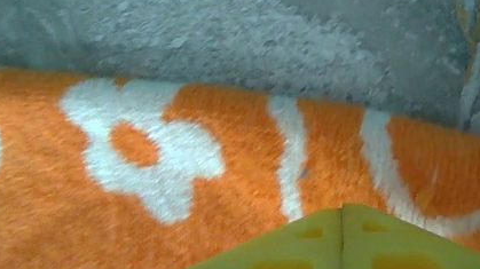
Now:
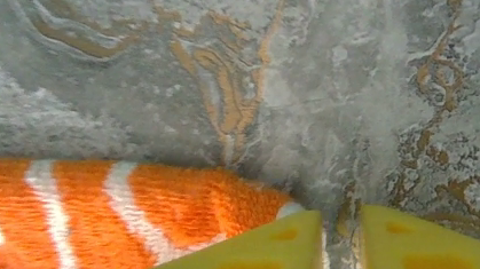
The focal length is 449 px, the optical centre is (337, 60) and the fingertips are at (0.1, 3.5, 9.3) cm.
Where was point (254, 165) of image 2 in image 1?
out of view
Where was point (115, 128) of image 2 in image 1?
[344, 34]
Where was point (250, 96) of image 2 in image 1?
out of view
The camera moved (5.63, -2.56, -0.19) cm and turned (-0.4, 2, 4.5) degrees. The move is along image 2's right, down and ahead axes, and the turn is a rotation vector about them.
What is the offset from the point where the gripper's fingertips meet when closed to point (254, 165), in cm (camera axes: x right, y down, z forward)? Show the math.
Match in image 1: out of view, so can't triangulate
Depth by eye ≈ 10.8 cm
Right of the camera = (x − centre x) × depth ÷ focal length = (254 − 337) × 10.8 ÷ 449 = -2.0 cm
Down from the camera = (y − centre y) × depth ÷ focal length = (165 − 60) × 10.8 ÷ 449 = 2.5 cm
Offset = (right, down, depth) − fingertips = (-2.0, 2.5, 10.8) − (0.1, 3.5, 9.3) = (-2.1, -1.0, 1.5) cm
Would the fingertips close on that exact spot? no
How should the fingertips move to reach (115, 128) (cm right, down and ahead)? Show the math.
Match in image 1: (344, 34)
Lens distortion: small
Without the rotation = (344, 34) rotated by (0.4, -2, -4.5) degrees = (326, 31)
Disparity in x = 326 − 115 = 211 px
Pixels from centre = 326 − 337 = -11 px
Depth = (focal length × move right − pixels from centre × move ahead) ÷ disparity = (449 × 5.63 − (-11) × (-0.19)) ÷ 211 = (2527.87 − 2.09) ÷ 211 = 2525.78 ÷ 211 = 12.0 cm
Right of the camera = (x − centre x) × depth ÷ focal length = (115 − 337) × 12.0 ÷ 449 = -5.9 cm
Down from the camera = (y − centre y) × depth ÷ focal length = (128 − 60) × 12.0 ÷ 449 = 1.8 cm
Offset = (right, down, depth) − fingertips = (-5.9, 1.8, 12.0) − (0.1, 3.5, 9.3) = (-6.0, -1.7, 2.7) cm
Would the fingertips close on that exact spot? no
